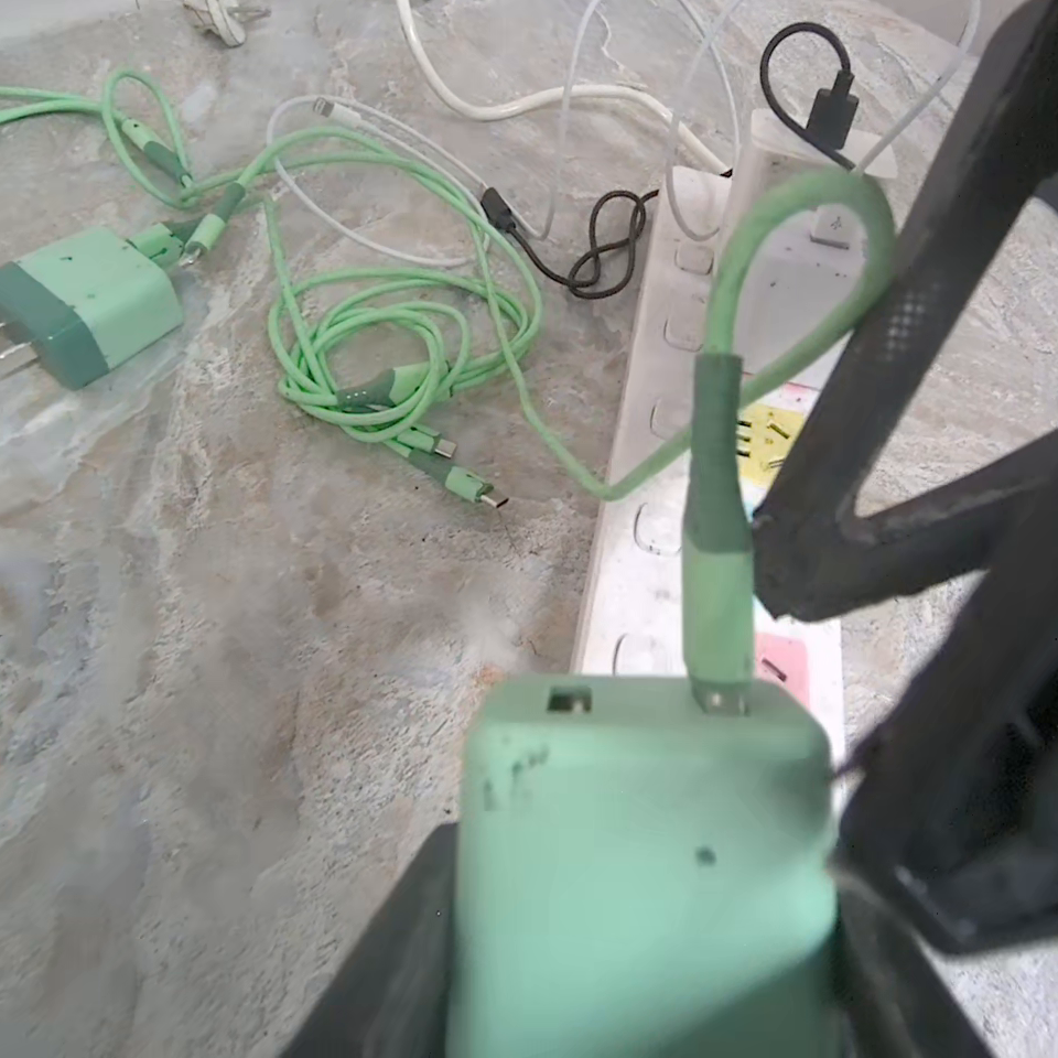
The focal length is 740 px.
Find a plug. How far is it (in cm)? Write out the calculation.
Position in the image: (81, 302)
Edges: (31, 254), (99, 376)
Span in pixels = √((99 − 31)² + (376 − 254)²) = 140 px
Actual span ≈ 4.6 cm
Depth = focal length × actual span ÷ span in pixels = 740 × 4.6 ÷ 140 = 24.3 cm
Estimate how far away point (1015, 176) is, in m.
0.090
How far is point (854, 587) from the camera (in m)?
0.102
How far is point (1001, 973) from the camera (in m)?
0.208
